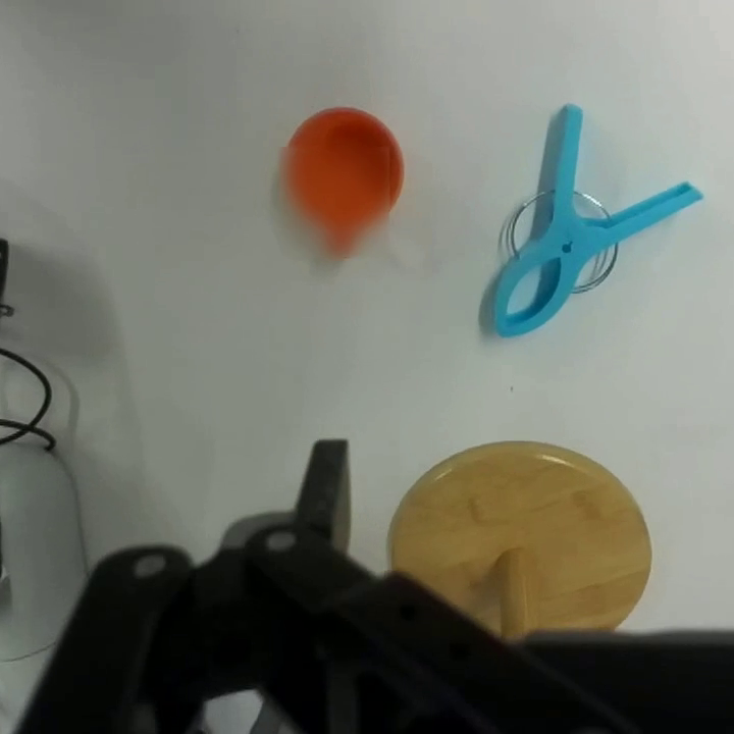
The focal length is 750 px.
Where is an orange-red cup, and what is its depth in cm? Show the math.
Position in the image: (343, 167)
Opposite edges: (296, 129), (385, 217)
Size in pixels = sqrt((385 - 296)^2 + (217 - 129)^2) = 125 px
Physical size: about 5.9 cm
Depth = focal length * physical size / size in pixels = 750 * 5.9 / 125 = 35.4 cm
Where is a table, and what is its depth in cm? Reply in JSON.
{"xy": [206, 336], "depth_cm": 44.3}
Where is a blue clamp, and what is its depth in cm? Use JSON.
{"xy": [577, 239], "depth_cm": 38.1}
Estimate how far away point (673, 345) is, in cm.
41.6
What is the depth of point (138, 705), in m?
0.08
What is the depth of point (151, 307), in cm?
43.9
